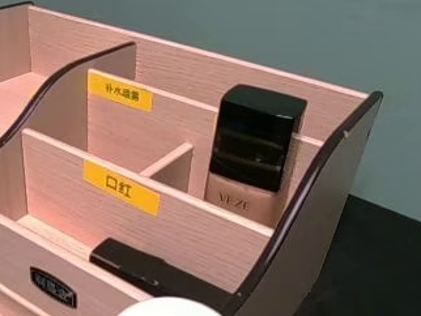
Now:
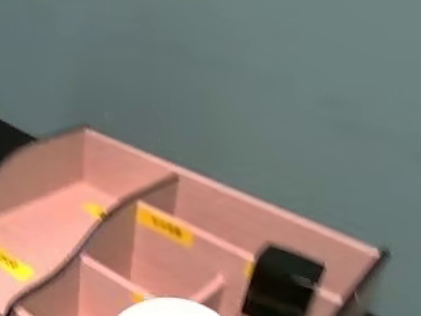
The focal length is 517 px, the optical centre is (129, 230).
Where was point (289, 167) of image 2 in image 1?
[263, 43]
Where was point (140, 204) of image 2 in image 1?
[91, 72]
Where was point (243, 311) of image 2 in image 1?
[213, 170]
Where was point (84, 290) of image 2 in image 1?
[30, 166]
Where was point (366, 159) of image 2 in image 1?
[349, 19]
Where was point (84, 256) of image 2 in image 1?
[26, 129]
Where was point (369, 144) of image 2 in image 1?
[351, 0]
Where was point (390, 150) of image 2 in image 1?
[375, 4]
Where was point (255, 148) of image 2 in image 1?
[224, 25]
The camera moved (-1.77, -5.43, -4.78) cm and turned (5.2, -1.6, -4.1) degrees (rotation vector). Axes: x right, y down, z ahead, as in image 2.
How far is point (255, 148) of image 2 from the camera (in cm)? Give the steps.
In image 1: (224, 25)
Lens distortion: small
Without the rotation = (224, 25) rotated by (-5.2, 1.6, 4.1) degrees = (248, 84)
Disparity in y = 84 − 148 = -64 px
Pixels from centre = 84 − 230 = -146 px
Depth = (focal length × move down − pixels from centre × move ahead) ÷ disparity = (517 × (-5.43) − (-146) × (-4.78)) ÷ (-64) = (-2807.31 − 697.88) ÷ (-64) = -3505.19 ÷ (-64) = 54.8 cm
